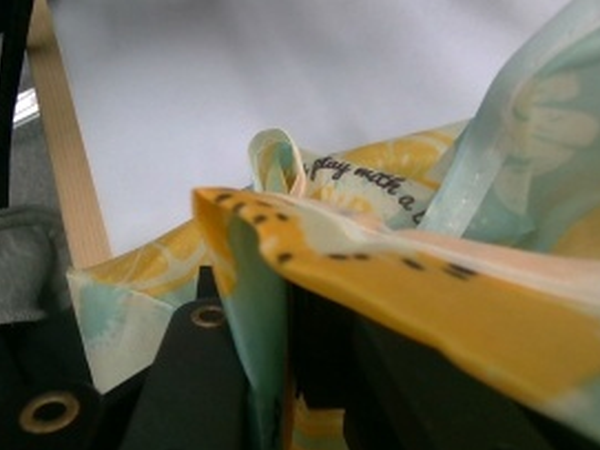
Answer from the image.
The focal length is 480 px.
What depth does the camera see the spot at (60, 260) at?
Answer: 0.303 m
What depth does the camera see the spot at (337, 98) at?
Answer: 0.175 m
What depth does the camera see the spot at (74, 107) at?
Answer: 0.191 m
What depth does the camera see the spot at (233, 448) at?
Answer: 0.050 m
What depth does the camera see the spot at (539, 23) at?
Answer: 0.177 m
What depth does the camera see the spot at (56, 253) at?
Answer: 0.301 m
